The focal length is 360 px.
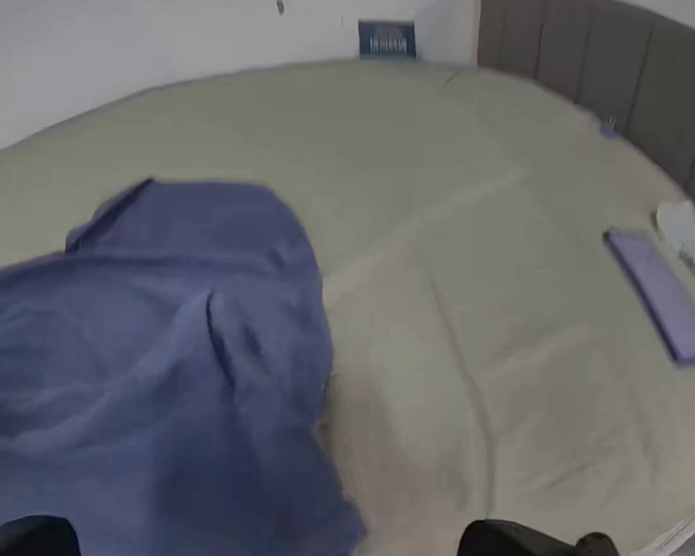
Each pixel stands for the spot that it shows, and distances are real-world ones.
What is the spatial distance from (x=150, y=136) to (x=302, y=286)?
460mm

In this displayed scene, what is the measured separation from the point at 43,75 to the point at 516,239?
4.300ft

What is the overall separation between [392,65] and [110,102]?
2.701 ft

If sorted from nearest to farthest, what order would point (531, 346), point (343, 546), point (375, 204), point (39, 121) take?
point (343, 546)
point (531, 346)
point (375, 204)
point (39, 121)

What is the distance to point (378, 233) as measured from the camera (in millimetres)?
300

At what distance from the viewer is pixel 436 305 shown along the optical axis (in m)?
0.249

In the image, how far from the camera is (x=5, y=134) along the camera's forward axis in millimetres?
793

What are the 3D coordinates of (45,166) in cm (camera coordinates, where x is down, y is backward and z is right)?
(-24.7, -49.3, -54.0)

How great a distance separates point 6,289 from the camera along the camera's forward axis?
8.97 inches

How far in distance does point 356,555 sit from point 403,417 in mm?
80

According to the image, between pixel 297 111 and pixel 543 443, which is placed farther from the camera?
pixel 297 111

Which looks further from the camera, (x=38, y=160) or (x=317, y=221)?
(x=38, y=160)

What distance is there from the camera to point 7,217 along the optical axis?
35.8cm

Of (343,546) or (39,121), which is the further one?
(39,121)

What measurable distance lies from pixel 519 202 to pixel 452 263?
0.456 ft

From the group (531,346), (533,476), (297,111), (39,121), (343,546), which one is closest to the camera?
(343,546)

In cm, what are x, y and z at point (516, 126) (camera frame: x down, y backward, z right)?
(-24.5, -50.9, 27.0)

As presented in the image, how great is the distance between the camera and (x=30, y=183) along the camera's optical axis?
439 mm

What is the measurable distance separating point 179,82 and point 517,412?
1.133 m

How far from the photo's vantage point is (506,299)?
10.17 inches

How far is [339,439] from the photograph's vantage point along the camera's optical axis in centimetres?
18.0

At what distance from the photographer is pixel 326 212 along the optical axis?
32.0cm

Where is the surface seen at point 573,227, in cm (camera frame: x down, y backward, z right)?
(-6.2, -33.3, 23.7)
